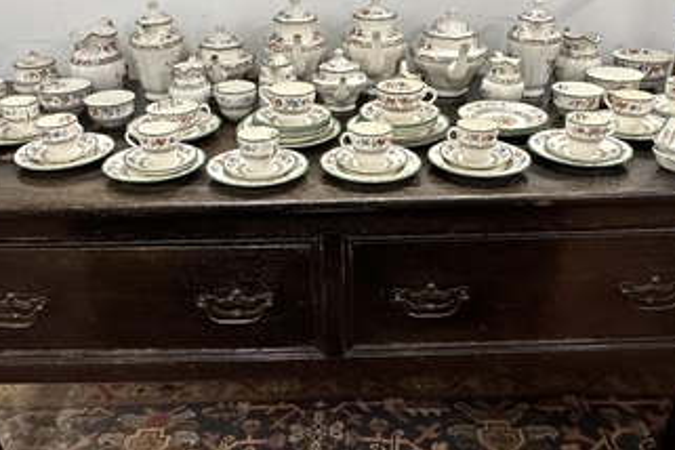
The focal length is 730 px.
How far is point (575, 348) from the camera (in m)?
1.222
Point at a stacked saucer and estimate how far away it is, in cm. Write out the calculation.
Location: (570, 154)
Edge pixels: (528, 144), (631, 156)
Span in pixels = √((631 - 528)² + (156 - 144)²) = 104 px
Actual span ≈ 17.4 cm
Distance from the camera = focal length · actual span / span in pixels = 730 · 17.4 / 104 = 122.1 cm
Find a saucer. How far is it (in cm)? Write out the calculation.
Location: (478, 173)
Edge pixels: (427, 156), (526, 167)
Span in pixels = √((526 - 427)² + (167 - 156)²) = 100 px
Actual span ≈ 16.2 cm
Distance from the camera = focal length · actual span / span in pixels = 730 · 16.2 / 100 = 118.3 cm
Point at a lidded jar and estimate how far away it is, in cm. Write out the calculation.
Location: (156, 49)
Edge pixels: (154, 1), (156, 97)
Span in pixels = √((156 - 154)² + (97 - 1)²) = 96 px
Actual span ≈ 19.7 cm
Distance from the camera = focal length · actual span / span in pixels = 730 · 19.7 / 96 = 149.8 cm
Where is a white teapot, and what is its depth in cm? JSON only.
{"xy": [375, 41], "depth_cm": 146.2}
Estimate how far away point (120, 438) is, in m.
1.679
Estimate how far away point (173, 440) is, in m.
1.668
